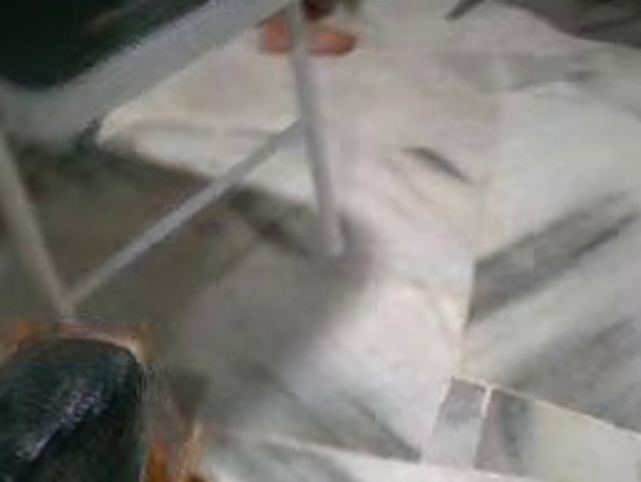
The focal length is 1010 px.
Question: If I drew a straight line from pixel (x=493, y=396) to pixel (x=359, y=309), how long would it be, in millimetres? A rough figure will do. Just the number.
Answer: 193

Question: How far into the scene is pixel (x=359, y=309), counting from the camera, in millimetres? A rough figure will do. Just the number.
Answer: 1170

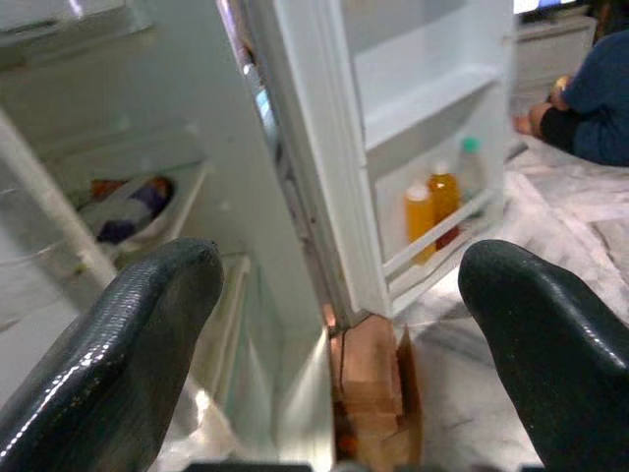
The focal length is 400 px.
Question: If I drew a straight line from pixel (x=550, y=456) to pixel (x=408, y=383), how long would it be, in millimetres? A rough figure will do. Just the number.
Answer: 841

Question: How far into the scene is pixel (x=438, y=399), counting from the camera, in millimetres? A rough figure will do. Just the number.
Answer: 865

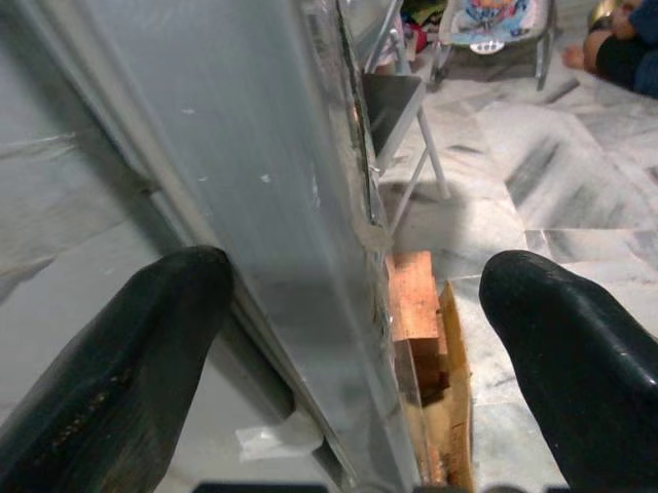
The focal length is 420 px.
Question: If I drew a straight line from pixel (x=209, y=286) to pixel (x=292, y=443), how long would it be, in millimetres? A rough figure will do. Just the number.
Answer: 110

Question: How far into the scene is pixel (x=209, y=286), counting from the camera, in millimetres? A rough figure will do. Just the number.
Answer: 89

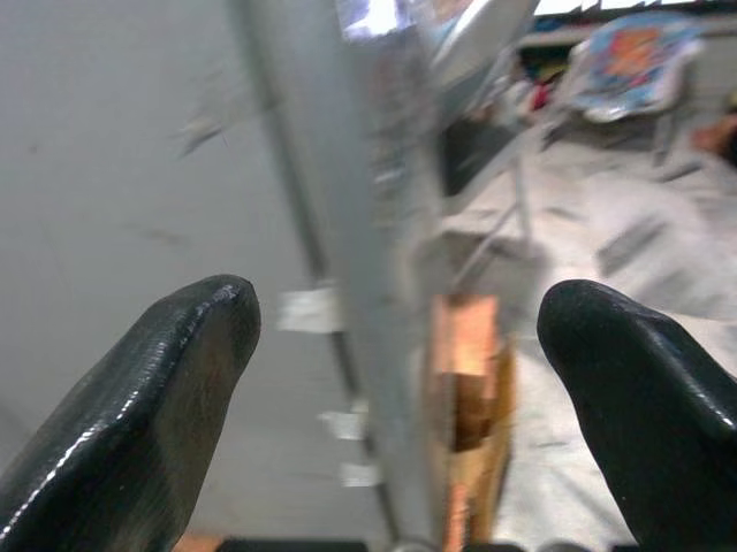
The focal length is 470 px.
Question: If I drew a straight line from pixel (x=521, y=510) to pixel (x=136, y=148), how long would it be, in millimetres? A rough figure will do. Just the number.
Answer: 825

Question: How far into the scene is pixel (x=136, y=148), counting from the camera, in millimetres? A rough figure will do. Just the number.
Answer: 235

